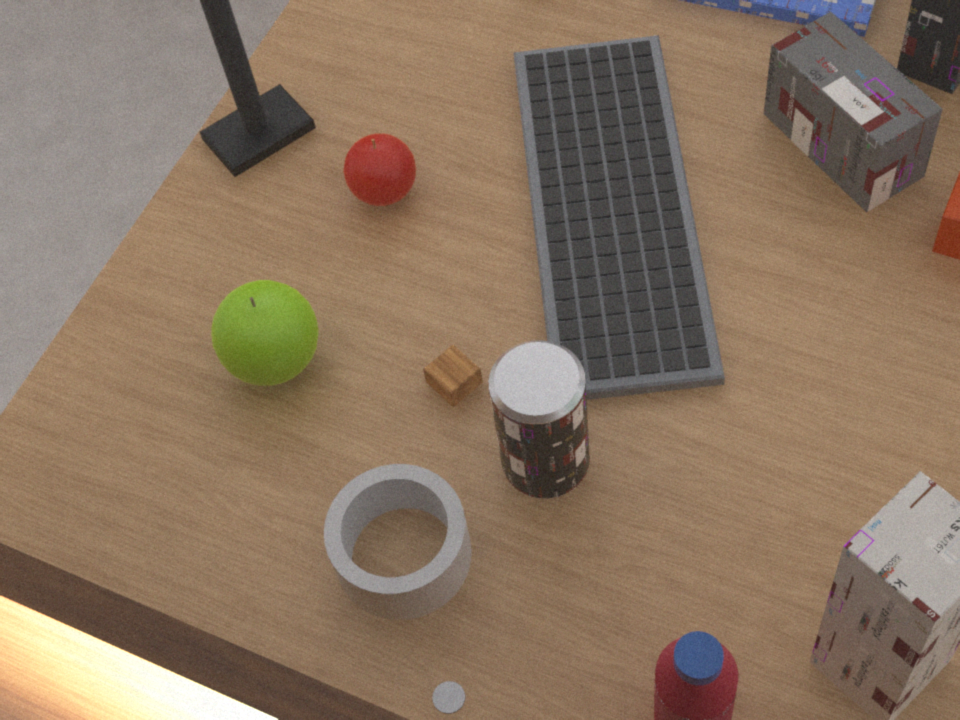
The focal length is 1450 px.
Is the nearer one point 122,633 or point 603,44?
point 122,633

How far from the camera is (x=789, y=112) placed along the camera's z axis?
3.942 ft

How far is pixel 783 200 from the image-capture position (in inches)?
46.95

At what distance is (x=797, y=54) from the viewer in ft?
3.815

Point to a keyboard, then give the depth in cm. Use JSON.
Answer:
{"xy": [615, 218], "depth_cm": 117.7}

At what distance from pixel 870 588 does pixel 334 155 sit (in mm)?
635

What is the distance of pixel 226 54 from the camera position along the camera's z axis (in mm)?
1180

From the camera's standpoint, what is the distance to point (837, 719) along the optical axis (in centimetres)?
96.4

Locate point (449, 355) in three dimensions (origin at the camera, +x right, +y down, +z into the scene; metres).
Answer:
(-0.024, -0.003, 1.116)

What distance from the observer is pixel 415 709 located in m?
0.994

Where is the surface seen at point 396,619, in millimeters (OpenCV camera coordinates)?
(-59, 184, 1029)

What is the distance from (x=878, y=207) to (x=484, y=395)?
360 millimetres

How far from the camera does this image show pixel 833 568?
102.0 cm

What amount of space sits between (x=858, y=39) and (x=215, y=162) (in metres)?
0.553

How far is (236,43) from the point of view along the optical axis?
1175 mm

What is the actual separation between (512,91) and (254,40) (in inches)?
50.19

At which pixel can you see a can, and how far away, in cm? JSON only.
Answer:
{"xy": [541, 418], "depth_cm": 96.7}

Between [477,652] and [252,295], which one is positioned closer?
[477,652]
